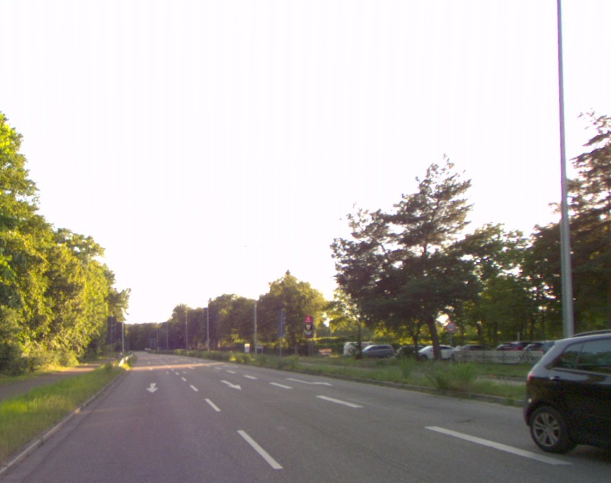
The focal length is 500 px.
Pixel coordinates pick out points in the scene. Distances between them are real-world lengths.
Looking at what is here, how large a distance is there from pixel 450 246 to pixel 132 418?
34531 mm

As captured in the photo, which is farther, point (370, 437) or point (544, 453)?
point (370, 437)

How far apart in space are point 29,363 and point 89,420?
1849 cm

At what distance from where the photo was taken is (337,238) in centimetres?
4103

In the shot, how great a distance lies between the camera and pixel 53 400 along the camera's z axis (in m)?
12.6

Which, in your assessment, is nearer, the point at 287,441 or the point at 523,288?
the point at 287,441

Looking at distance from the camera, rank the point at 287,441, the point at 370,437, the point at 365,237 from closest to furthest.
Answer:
the point at 287,441 → the point at 370,437 → the point at 365,237

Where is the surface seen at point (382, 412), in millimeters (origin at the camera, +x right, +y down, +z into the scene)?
(1770, 4001, 12110)

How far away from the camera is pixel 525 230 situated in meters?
63.0

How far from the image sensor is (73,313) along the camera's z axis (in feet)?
111

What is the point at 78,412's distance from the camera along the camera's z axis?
11446 mm

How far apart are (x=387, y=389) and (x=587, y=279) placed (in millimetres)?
42885

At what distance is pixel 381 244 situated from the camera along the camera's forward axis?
139 ft

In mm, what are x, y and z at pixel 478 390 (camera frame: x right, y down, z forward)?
(4389, 3991, 14363)

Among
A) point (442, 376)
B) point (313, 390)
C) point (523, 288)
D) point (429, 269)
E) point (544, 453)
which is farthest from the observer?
point (523, 288)

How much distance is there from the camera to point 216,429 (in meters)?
9.47

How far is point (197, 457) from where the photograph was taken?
6.97m

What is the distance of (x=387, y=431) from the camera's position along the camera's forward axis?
9.60 metres

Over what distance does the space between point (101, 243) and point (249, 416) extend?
182ft

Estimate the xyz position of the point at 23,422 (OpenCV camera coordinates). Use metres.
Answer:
(-5.45, 3.41, 8.40)

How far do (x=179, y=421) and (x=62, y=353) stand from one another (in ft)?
108

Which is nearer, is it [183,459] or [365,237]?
[183,459]

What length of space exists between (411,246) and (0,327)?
29954mm
